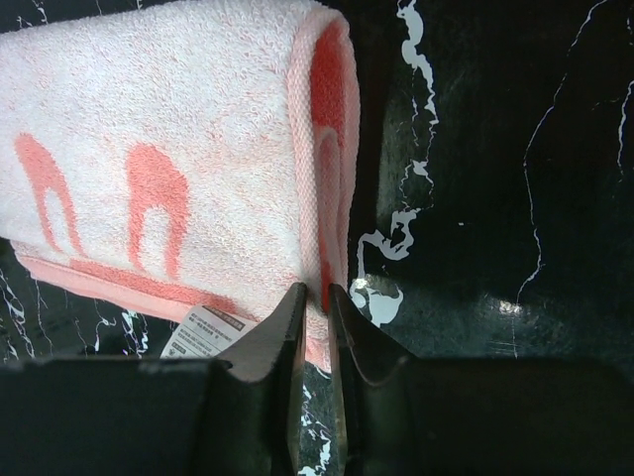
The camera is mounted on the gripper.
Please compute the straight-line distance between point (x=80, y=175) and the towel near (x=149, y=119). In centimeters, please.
That's roughly 5.8 cm.
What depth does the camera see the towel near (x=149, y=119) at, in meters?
0.149 m.
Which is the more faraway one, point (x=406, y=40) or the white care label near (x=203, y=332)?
It would be the white care label near (x=203, y=332).
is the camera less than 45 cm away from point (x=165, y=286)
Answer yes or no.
yes
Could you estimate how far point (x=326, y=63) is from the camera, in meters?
Roughly 0.116 m.
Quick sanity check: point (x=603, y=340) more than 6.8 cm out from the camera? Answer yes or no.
yes
